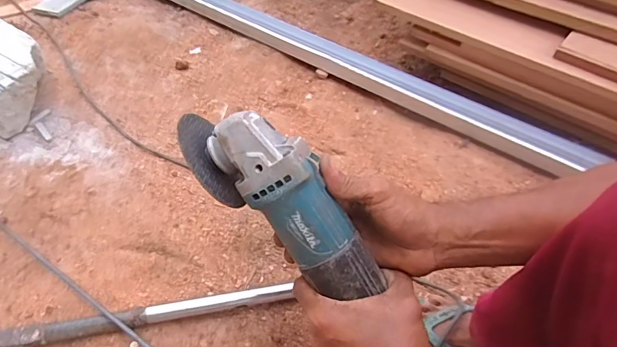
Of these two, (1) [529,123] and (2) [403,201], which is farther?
(1) [529,123]

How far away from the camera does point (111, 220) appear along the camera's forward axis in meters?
0.709

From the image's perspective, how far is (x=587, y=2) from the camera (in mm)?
833

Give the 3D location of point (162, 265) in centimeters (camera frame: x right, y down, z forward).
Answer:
(-23.7, 14.8, 67.2)

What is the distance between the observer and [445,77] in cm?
104.2

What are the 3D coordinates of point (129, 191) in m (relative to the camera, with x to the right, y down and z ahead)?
(-0.330, 0.033, 0.771)

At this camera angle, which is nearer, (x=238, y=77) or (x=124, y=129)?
(x=124, y=129)

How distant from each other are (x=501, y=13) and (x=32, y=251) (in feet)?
3.159

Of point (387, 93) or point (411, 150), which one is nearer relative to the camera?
point (411, 150)

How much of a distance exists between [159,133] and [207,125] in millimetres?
528

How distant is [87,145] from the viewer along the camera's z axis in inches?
32.71

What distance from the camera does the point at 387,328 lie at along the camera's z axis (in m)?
0.353

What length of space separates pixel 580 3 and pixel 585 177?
23.34 inches

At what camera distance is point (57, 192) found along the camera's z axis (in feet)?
2.421

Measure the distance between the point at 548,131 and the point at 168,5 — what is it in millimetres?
1000

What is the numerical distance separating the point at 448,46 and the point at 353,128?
0.857ft

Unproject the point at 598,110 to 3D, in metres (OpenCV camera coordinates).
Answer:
(0.533, -0.114, 0.830)

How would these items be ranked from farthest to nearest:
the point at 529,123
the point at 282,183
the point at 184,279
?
the point at 529,123, the point at 184,279, the point at 282,183

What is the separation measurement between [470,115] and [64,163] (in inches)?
32.84

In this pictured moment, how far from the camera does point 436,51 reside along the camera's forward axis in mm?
967

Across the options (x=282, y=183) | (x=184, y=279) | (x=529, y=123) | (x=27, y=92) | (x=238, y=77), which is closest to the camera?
(x=282, y=183)

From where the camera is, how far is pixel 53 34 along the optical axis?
42.41 inches

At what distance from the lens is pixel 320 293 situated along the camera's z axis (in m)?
0.379
